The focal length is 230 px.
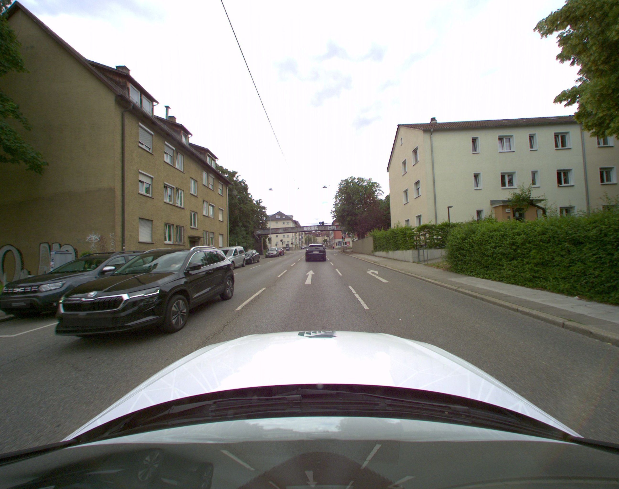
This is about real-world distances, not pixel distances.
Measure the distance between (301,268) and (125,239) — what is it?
10043 millimetres

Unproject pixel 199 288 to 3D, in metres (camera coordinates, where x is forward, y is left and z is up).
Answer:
(5.26, 2.61, -1.01)

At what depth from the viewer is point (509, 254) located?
7326 millimetres

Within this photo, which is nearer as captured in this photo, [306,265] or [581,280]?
[581,280]

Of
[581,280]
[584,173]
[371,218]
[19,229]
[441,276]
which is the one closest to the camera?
[581,280]

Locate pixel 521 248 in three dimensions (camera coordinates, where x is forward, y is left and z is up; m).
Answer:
(6.95, -6.23, -0.16)

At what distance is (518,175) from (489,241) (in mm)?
15137

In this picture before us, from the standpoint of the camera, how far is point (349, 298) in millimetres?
6615

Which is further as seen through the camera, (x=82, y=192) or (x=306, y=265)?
(x=306, y=265)

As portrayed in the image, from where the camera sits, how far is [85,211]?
12.1 metres

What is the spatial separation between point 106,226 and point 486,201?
2512 centimetres

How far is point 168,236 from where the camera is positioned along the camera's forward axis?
16.7 metres

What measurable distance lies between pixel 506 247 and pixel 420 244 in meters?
12.7

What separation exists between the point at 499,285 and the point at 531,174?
56.2 ft

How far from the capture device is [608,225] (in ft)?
15.4

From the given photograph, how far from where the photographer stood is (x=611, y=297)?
15.8 feet

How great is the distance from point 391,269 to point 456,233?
4.23m

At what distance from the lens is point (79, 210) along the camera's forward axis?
12048 millimetres

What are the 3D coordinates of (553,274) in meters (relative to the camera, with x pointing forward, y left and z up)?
(6.01, -6.22, -0.81)

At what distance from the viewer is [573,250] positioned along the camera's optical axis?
17.7 ft

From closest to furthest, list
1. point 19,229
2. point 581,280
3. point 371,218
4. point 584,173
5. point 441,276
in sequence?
point 581,280
point 441,276
point 19,229
point 584,173
point 371,218

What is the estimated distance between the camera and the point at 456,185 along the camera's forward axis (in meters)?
18.2
